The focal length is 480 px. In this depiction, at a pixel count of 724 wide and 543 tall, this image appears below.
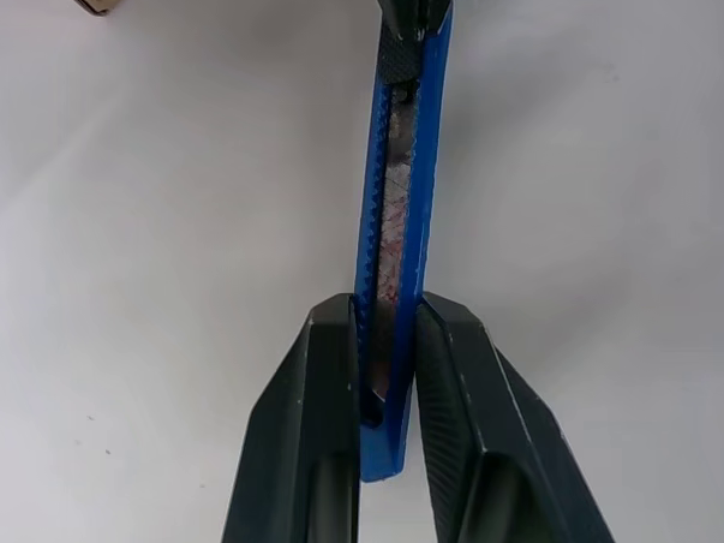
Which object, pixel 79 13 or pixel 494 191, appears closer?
pixel 494 191

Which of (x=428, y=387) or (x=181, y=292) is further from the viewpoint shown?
(x=181, y=292)

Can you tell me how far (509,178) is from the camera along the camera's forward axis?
0.323 ft

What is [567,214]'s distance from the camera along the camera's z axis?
0.319ft

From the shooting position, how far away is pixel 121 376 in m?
0.12

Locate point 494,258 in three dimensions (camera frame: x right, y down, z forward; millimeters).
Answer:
(27, -3, 96)

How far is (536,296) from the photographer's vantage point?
95mm

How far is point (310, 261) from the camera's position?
0.11 m

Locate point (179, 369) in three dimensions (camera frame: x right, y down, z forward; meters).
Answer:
(-0.047, 0.025, 0.120)

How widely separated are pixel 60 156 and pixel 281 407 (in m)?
0.12

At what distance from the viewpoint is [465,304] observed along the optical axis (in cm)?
9.6

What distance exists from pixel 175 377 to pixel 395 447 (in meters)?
0.06

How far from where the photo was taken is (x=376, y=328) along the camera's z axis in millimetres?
94

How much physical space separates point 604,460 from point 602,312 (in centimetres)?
2.8

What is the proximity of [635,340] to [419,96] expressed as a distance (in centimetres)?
6.4

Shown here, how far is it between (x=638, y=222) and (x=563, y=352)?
0.03 metres

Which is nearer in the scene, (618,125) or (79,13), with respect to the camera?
(618,125)

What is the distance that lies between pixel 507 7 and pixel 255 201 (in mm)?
72

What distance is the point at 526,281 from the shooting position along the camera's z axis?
9.6cm

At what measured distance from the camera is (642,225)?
0.311ft

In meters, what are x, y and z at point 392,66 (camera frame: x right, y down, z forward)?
(0.006, -0.042, 0.097)
